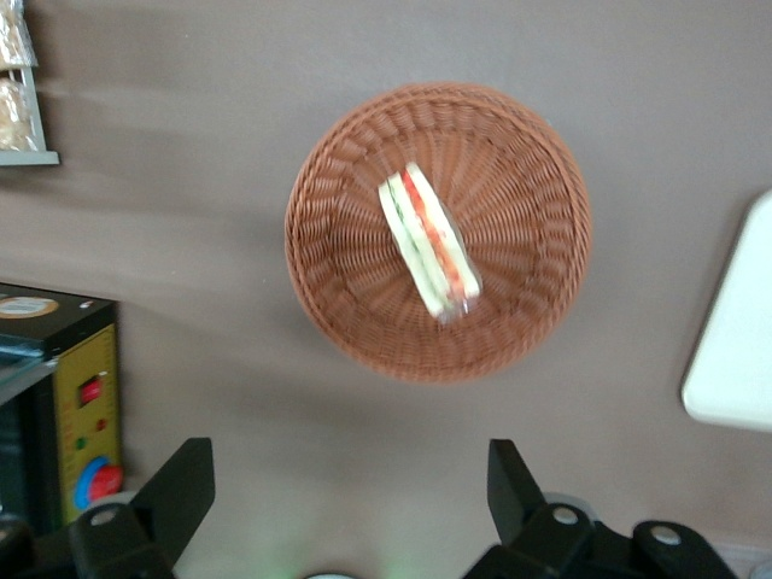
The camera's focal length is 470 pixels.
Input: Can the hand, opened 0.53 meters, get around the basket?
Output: Yes
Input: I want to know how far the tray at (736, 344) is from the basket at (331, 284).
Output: About 0.462 meters
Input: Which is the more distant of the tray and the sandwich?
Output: The tray
